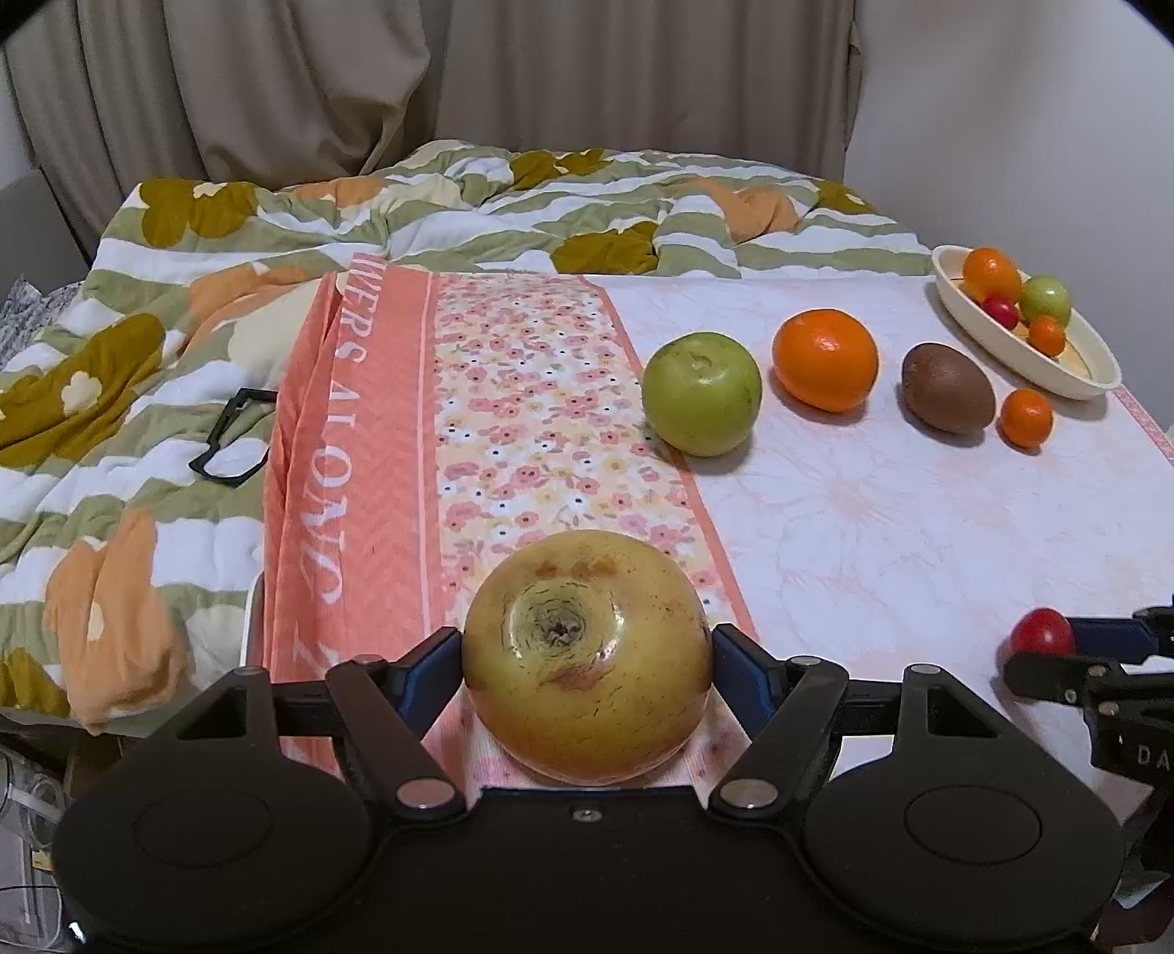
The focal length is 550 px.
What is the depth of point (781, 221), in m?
0.847
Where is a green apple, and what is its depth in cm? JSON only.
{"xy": [703, 382], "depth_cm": 21.1}
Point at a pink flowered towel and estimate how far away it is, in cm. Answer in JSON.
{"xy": [458, 419], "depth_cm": 25.3}
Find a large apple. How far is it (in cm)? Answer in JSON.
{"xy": [585, 647], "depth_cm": 12.3}
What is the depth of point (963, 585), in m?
0.200
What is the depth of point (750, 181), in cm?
97.6
